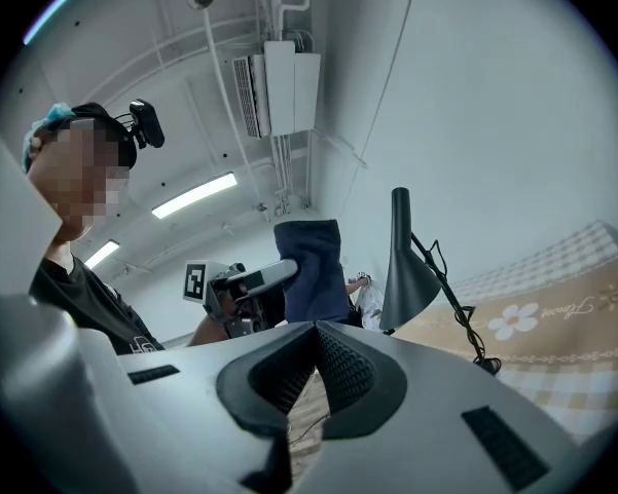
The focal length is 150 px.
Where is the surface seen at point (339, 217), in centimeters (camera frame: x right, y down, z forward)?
(49.5, -48.1, 243.7)

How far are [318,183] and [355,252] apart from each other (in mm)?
1373

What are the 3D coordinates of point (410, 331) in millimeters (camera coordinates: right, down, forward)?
(523, 441, 657)

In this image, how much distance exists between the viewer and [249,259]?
2885 mm

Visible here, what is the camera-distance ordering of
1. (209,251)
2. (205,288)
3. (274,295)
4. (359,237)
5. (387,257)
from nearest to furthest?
(205,288), (274,295), (387,257), (359,237), (209,251)

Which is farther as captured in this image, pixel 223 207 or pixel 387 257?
pixel 223 207

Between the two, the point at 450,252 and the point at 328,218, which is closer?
the point at 450,252

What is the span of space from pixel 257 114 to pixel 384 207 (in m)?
1.631

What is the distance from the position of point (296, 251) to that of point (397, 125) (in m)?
1.308

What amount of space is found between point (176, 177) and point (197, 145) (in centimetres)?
61.8

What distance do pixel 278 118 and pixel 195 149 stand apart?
50.34 inches

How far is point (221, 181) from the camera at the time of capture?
5.595 feet

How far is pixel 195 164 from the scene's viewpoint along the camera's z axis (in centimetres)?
185.7

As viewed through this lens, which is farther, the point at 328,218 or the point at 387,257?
the point at 328,218

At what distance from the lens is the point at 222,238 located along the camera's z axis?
117.41 inches

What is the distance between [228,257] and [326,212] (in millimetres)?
2086

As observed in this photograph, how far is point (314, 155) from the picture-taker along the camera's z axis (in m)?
2.237

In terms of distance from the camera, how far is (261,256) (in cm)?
292.4

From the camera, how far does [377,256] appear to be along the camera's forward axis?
1.841 meters

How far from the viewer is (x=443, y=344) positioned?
40.0 cm

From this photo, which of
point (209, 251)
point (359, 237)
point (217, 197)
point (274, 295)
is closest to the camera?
point (274, 295)

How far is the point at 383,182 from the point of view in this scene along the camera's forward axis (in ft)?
4.254

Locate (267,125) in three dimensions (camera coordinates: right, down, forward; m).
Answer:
(-0.470, -1.349, 1.443)
